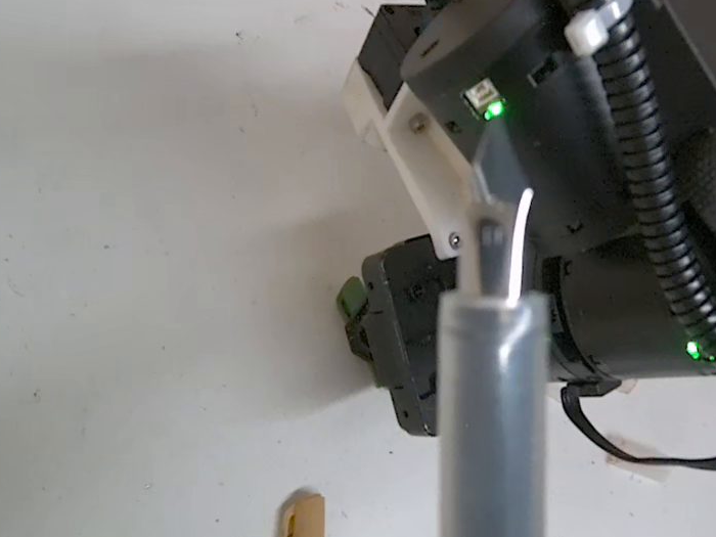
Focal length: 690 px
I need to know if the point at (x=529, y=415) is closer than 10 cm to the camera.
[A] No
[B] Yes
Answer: B
